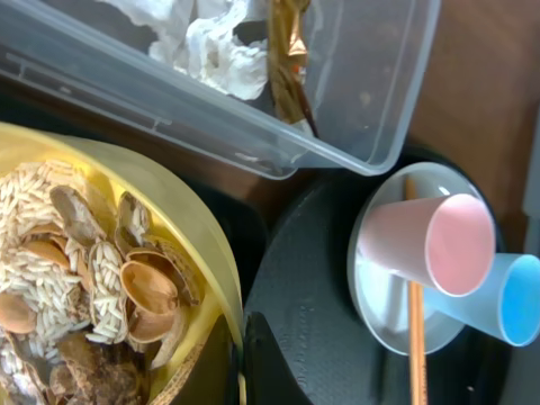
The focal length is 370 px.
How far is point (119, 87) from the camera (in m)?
0.23
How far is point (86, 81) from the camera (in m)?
0.23
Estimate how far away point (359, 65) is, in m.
0.28
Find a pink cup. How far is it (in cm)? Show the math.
Location: (425, 235)
Edges: (413, 280), (444, 197)
Size in pixels = √((444 - 413)² + (280 - 197)²) = 89 px
Physical size ≈ 6.6 cm
Distance from the camera = focal length × physical size / size in pixels = 370 × 6.6 / 89 = 27.4 cm
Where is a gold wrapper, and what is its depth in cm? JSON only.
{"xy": [287, 52], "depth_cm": 27.0}
